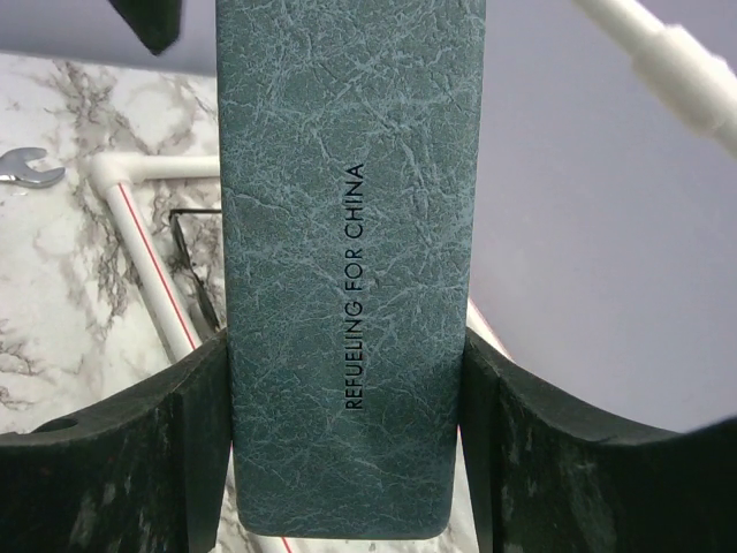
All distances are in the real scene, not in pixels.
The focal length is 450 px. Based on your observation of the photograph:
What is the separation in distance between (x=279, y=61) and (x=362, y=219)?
0.041 m

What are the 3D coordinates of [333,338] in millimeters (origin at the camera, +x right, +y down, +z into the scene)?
(-10, 15, 118)

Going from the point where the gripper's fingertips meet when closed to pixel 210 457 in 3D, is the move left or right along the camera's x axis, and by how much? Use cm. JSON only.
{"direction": "left", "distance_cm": 3.1}

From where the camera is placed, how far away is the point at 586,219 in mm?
524

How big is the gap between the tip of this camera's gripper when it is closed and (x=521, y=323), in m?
0.508

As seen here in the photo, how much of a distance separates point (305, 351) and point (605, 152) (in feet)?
1.614

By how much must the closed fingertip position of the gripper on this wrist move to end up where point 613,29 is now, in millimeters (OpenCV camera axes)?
(158, -177, 132)

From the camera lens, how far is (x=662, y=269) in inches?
18.82

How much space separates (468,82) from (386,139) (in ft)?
0.077

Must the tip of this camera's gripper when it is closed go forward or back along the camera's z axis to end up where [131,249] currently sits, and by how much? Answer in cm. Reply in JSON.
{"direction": "forward", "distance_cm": 27.9}

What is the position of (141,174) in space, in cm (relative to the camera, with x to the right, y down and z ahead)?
(-24.8, -11.3, 48.2)

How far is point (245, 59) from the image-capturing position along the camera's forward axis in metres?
0.103

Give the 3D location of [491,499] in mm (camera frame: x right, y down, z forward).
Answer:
(26, 47, 97)

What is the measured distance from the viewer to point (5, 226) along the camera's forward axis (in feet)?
1.313

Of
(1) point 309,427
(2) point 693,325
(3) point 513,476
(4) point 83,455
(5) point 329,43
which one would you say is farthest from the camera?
(2) point 693,325

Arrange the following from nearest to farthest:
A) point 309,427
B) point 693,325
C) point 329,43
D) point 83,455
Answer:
point 83,455 → point 329,43 → point 309,427 → point 693,325

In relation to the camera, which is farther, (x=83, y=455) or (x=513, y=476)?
(x=513, y=476)

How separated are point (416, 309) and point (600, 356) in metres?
0.511

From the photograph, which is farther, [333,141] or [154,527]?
[333,141]

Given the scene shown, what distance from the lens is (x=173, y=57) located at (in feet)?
2.190

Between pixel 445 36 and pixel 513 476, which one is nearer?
pixel 513 476

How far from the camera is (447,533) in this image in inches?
17.55

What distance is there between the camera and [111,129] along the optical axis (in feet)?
1.713

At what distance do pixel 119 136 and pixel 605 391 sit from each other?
656 mm

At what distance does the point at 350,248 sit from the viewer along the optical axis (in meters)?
0.112

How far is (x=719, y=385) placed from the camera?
0.463 metres

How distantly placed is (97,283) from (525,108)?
1.665ft
